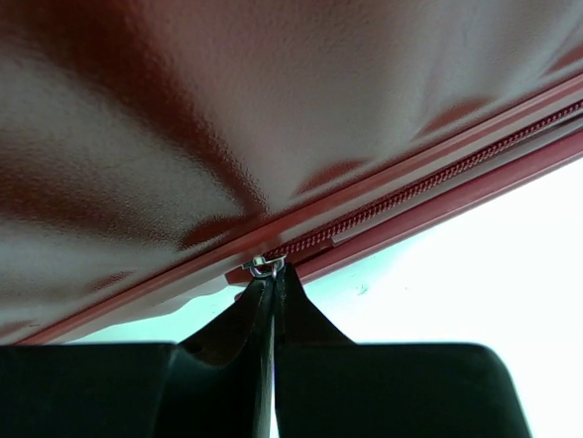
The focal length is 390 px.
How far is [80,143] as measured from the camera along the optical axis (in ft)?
0.211

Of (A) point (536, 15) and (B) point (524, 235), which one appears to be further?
(B) point (524, 235)

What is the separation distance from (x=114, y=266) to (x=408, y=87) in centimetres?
9.5

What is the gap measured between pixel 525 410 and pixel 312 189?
0.618ft

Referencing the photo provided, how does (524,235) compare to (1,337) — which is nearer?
(1,337)

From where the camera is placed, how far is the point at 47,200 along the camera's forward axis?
75mm

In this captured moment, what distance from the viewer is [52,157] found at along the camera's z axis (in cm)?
6.5

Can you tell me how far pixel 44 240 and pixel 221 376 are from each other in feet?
0.219

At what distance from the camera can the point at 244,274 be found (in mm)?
156

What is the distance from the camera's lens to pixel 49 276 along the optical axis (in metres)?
0.107

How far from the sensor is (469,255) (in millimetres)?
228

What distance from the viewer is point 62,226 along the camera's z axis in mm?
86

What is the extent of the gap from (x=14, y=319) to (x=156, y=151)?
96 mm

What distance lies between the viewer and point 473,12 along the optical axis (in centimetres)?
7.5

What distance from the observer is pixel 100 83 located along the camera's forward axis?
2.20 inches

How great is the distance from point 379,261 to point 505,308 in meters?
0.075

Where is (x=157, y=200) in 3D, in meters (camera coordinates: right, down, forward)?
(-0.030, -0.004, 0.089)

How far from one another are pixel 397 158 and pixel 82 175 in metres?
0.089

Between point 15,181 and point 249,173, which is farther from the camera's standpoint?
point 249,173

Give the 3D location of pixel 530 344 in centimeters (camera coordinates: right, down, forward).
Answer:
(13.3, 6.9, 21.5)

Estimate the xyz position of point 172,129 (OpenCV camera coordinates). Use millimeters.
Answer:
(-21, -16, 70)

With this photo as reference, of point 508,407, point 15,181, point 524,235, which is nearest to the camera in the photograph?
point 508,407

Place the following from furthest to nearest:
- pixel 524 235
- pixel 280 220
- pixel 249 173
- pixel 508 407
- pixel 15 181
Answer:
1. pixel 524 235
2. pixel 280 220
3. pixel 249 173
4. pixel 15 181
5. pixel 508 407
